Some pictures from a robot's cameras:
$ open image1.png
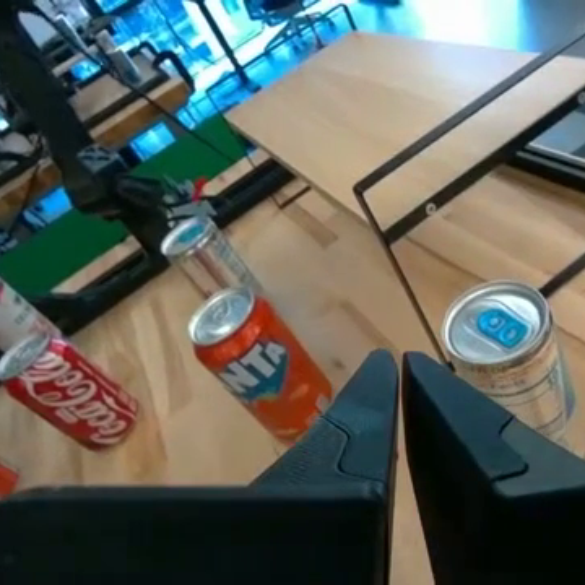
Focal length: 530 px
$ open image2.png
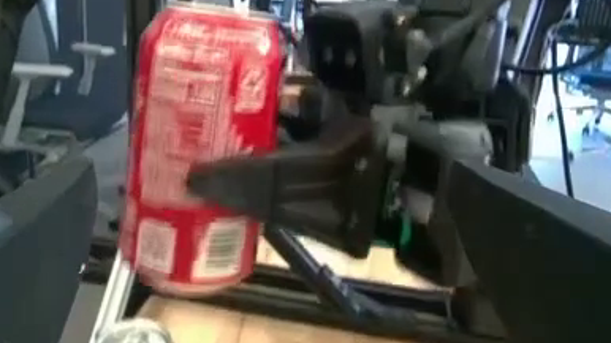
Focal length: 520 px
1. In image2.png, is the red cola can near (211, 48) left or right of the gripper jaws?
left
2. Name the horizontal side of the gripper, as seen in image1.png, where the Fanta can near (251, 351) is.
left
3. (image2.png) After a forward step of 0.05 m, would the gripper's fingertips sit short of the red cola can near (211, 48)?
yes
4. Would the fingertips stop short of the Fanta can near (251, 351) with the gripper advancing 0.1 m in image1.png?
yes
